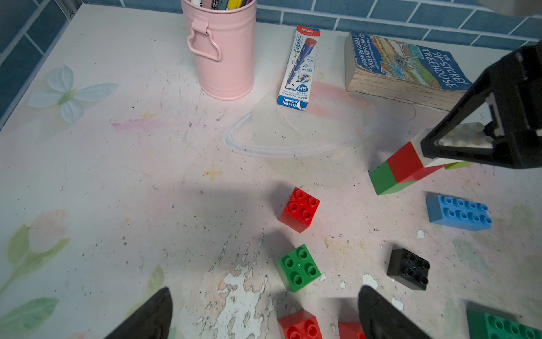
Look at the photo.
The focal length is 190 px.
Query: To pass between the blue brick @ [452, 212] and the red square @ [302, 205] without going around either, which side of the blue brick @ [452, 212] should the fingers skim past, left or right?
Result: Left
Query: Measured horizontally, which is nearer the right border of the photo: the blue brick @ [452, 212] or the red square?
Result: The blue brick
